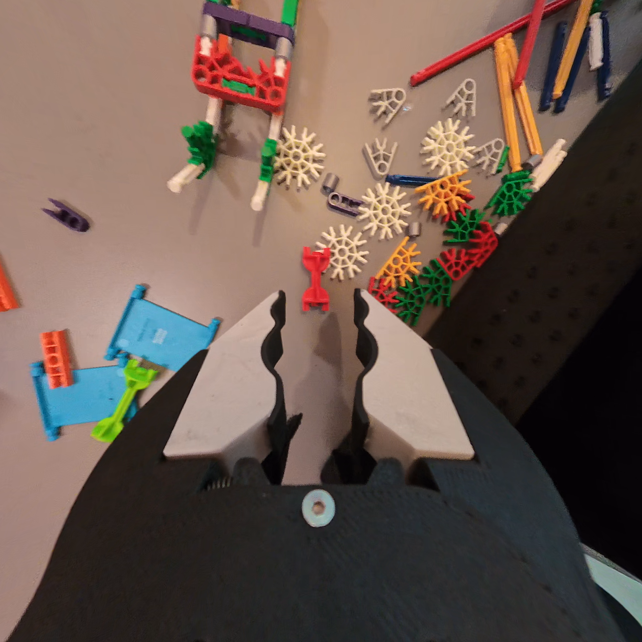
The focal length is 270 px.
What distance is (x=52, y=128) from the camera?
0.167m

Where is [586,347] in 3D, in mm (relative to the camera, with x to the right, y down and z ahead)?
(204, 20, 207)

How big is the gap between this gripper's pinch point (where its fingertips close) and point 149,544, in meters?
0.123

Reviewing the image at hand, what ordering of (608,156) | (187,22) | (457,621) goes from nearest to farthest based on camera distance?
1. (457,621)
2. (187,22)
3. (608,156)

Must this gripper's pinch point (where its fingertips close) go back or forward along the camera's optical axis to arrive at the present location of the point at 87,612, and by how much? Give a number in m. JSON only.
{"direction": "back", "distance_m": 0.113}

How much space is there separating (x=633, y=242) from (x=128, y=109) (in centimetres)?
35.8

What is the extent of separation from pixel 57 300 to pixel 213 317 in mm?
101

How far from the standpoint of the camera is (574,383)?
20.6 cm

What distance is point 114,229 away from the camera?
17.8cm

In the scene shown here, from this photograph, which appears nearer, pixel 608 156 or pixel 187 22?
pixel 187 22

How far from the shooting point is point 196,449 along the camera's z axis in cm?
6.3

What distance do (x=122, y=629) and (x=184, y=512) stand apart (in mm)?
14

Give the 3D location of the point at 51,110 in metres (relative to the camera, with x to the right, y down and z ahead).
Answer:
(-0.165, -0.129, 0.165)

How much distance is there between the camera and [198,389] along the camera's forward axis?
0.078 meters

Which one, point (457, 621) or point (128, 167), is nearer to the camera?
point (457, 621)

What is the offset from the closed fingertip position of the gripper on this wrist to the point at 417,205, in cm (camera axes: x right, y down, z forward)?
(7.0, -6.9, 4.5)

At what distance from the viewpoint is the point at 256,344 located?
0.095 meters

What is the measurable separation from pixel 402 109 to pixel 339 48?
0.056 metres

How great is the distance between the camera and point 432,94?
18.8 cm

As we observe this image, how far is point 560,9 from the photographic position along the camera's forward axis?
0.619 ft

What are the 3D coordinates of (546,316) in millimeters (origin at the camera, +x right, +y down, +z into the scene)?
(165, -4, 197)

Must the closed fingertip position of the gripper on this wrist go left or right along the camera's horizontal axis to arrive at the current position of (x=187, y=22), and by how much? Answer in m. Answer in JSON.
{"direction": "left", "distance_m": 0.083}

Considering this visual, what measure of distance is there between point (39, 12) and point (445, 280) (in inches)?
11.98

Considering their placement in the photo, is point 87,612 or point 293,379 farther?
point 293,379

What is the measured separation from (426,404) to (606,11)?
31.3cm

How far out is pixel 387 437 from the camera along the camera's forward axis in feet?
0.217

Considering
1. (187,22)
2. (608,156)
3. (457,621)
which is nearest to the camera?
(457,621)
